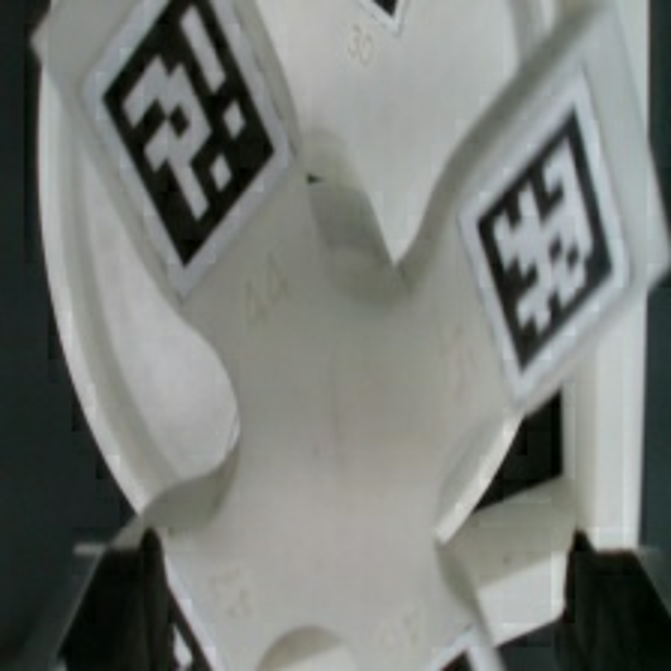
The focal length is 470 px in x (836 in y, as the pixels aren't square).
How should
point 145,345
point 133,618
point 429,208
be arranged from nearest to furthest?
point 133,618 → point 429,208 → point 145,345

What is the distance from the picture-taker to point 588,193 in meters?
0.086

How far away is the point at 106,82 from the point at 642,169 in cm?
9.3

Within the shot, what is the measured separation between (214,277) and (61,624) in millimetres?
38

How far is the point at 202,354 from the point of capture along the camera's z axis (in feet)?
0.672

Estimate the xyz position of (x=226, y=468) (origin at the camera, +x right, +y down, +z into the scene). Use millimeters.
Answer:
(-24, 16, 98)

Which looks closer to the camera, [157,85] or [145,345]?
[157,85]

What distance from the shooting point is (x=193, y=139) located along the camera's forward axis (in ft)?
0.258

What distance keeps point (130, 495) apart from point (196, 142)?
0.149m

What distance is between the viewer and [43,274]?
195 mm

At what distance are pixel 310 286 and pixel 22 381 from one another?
17.7 cm

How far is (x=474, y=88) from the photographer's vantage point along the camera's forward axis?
19.2 centimetres

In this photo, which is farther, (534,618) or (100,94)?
(534,618)

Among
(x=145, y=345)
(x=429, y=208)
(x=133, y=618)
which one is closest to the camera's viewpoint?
(x=133, y=618)

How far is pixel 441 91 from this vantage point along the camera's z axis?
19.2 cm

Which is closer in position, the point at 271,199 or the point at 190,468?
the point at 271,199

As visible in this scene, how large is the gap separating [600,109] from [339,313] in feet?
0.164

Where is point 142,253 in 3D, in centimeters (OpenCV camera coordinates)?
(-3.4, -0.7, 8.2)

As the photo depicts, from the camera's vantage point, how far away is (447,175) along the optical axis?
92 millimetres

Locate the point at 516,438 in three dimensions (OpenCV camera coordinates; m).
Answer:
(0.084, 0.029, 0.226)

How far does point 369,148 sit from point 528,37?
0.066 m

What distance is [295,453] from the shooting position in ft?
0.302

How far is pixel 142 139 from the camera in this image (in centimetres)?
7.8
